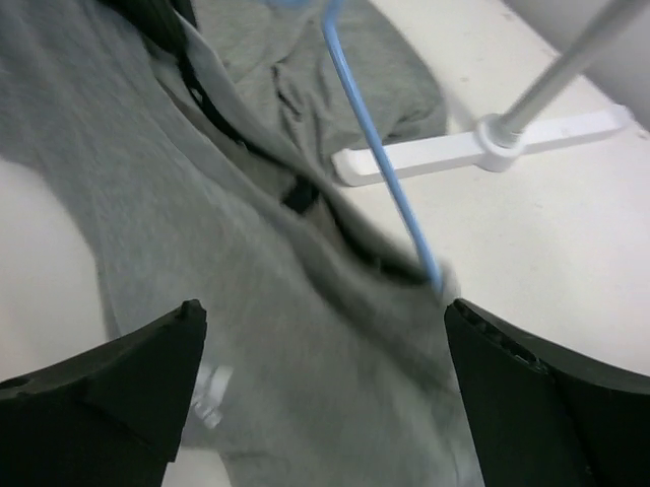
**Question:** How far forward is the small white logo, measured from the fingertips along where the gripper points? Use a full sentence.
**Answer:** Along where the gripper points, the separation between its tips and the small white logo is 2.2 centimetres.

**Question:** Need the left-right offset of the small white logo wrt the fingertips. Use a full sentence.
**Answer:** Measured sideways from the fingers, the position of the small white logo is 8.0 centimetres to the left.

